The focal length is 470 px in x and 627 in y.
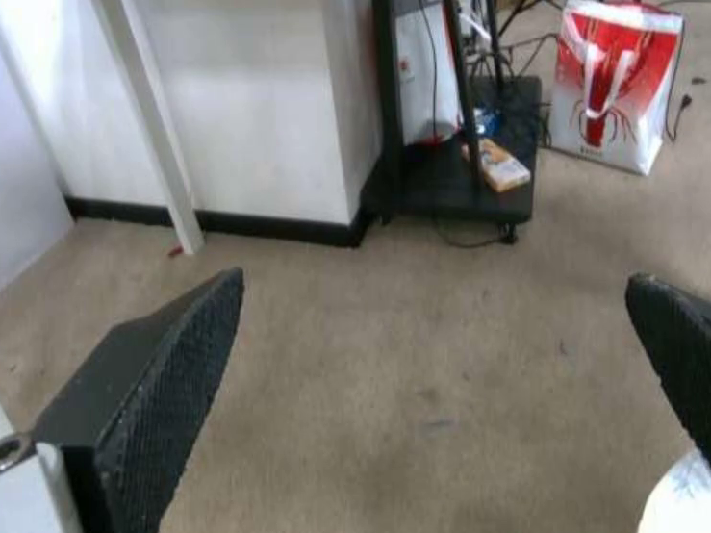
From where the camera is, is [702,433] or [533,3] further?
[533,3]

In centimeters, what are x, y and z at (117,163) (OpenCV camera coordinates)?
(-62.5, -20.4, 128.0)

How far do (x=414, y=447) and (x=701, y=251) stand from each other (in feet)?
2.365

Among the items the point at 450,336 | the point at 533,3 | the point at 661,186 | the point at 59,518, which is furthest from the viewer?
the point at 533,3

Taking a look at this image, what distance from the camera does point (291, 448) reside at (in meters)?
0.780

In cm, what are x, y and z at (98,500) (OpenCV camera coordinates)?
(-3.8, 2.6, 7.2)

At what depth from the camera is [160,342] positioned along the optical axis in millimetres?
89

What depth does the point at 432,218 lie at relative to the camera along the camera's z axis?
3.794 feet

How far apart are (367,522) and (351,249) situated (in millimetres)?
542

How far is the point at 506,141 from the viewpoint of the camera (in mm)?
1181

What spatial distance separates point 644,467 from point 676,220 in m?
0.571

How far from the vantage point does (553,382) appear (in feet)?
2.570

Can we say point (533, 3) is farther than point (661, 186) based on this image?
Yes

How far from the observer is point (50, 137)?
51.94 inches

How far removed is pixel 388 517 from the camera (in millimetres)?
676

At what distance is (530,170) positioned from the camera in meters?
1.101

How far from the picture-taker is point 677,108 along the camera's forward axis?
1371 millimetres

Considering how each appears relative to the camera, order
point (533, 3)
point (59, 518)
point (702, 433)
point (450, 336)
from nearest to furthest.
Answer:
point (59, 518)
point (702, 433)
point (450, 336)
point (533, 3)

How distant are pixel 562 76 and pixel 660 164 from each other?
31.6 centimetres

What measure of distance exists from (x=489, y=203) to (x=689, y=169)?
0.583 m

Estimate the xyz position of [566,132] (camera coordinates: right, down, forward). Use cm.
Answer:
(57.7, -27.5, 123.8)

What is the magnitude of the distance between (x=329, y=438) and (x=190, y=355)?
28.30 inches
